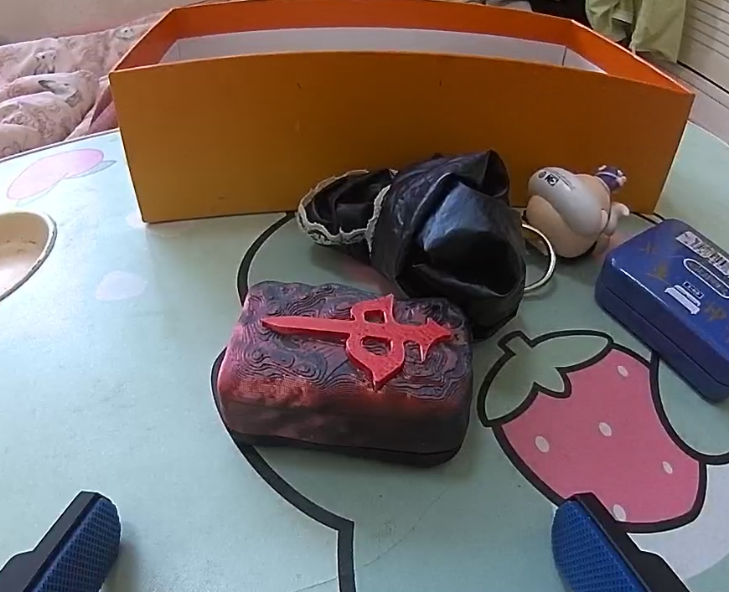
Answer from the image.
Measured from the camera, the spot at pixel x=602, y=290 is 17 cm away.
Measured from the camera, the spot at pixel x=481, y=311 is 13 cm away.
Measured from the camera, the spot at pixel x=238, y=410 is 11 cm away.
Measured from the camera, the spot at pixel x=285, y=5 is 25 cm away.
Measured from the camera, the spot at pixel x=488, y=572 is 10 cm away.
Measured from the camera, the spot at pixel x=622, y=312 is 16 cm away.
